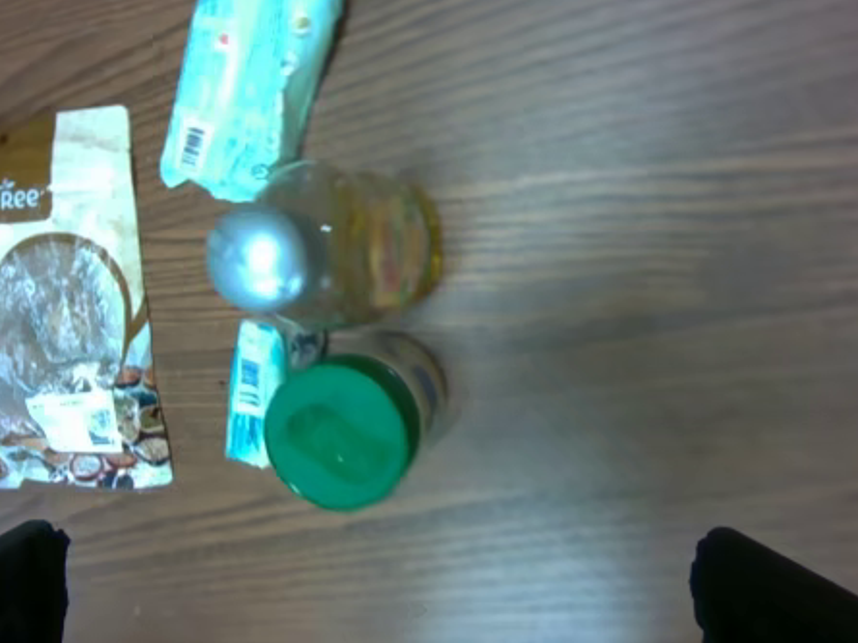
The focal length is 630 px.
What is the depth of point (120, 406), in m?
0.376
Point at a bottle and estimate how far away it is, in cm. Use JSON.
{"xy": [325, 259], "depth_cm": 19.3}
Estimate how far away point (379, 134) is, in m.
0.327
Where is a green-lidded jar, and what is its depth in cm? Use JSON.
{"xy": [354, 410], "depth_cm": 26.4}
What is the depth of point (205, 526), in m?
0.394
